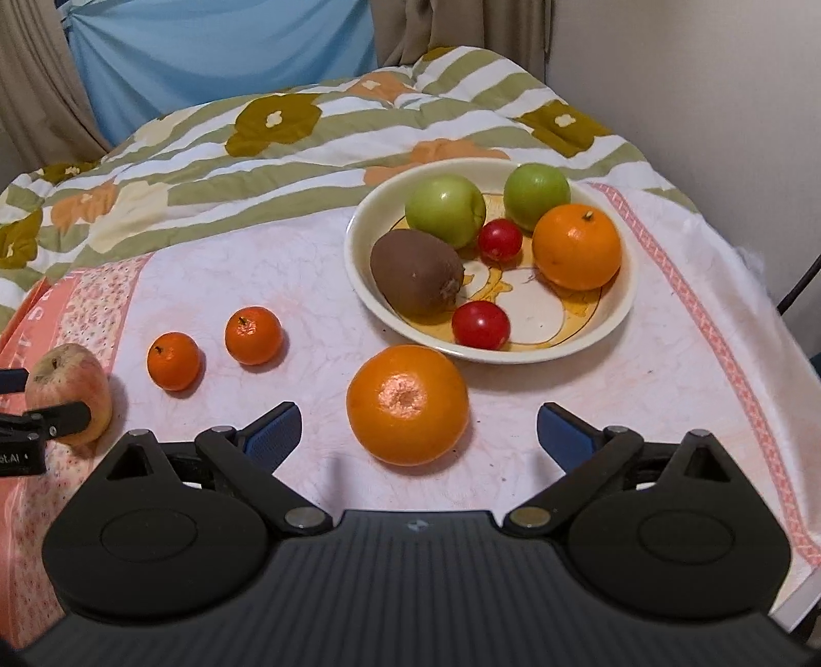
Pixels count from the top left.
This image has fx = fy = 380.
**Question:** Determine whether the orange at x=409, y=411 is narrower than 100 mm. Write 1 for yes and 0 for no.
**Answer:** 1

**Question:** Before the grasp: does the kiwi at x=417, y=272 fit within a 30 mm grip aperture? Write 1 for yes and 0 for no.
**Answer:** 0

**Question:** distance the orange at x=409, y=411 and the kiwi at x=417, y=272
Use mm. Leave out the unit.
**Answer:** 85

